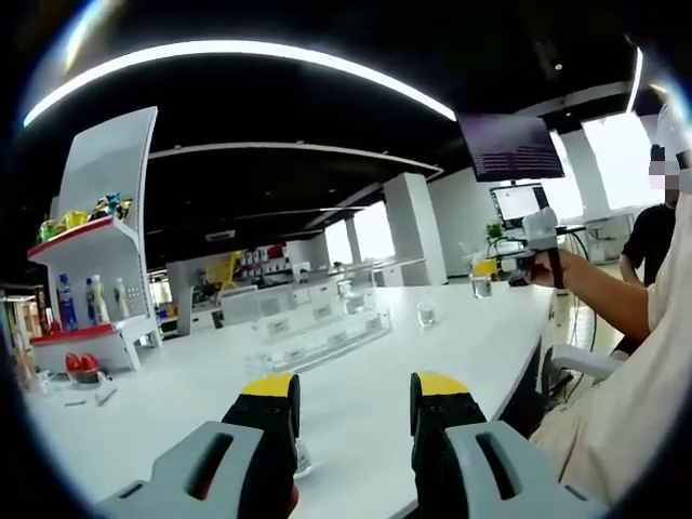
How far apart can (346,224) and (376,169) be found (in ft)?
5.803

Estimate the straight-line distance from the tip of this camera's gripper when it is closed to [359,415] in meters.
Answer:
0.206

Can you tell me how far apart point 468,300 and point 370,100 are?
2810 mm

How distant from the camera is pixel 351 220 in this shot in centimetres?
580.4

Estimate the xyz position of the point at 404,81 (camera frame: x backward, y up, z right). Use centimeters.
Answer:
(-174.6, 185.9, 53.1)

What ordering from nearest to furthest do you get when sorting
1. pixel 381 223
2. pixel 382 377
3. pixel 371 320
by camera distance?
pixel 382 377
pixel 371 320
pixel 381 223

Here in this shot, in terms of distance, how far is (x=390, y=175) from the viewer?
4.925 meters

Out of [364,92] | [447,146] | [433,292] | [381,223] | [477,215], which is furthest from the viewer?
[381,223]

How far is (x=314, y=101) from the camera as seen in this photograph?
2.229 m

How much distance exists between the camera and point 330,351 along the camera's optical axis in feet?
1.596

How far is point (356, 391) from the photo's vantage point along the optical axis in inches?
12.84

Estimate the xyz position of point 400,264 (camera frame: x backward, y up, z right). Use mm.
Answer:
(-3618, -15, 763)

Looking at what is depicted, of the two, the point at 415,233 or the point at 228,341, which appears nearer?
the point at 228,341

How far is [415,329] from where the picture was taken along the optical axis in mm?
562

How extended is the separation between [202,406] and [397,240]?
490.2 centimetres

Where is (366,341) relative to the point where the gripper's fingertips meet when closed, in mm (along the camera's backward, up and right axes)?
(-417, -141, 35)

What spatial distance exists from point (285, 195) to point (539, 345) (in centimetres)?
495.4

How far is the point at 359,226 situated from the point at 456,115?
16.331 feet

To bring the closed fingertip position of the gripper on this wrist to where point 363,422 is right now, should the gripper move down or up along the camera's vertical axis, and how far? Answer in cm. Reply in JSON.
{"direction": "down", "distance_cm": 15.5}

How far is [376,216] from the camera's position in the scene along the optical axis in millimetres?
5634

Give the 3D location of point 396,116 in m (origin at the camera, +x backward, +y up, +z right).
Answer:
(-2.815, 2.162, 0.636)

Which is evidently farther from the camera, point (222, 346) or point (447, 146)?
point (447, 146)

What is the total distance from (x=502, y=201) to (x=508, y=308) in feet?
2.028

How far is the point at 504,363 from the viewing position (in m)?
0.277

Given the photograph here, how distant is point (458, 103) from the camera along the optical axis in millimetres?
2394

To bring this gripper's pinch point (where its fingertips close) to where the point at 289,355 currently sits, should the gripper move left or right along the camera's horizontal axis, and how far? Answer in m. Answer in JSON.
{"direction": "left", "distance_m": 0.130}

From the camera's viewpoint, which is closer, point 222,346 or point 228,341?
point 222,346
